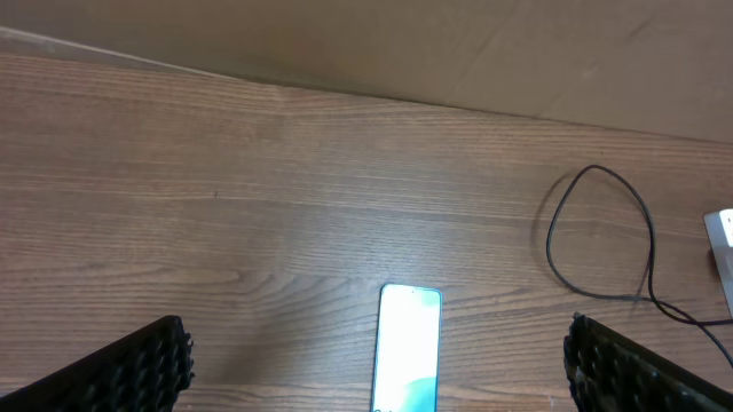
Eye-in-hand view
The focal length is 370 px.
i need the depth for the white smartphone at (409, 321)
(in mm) The white smartphone at (409, 321) is at a depth of 450 millimetres.
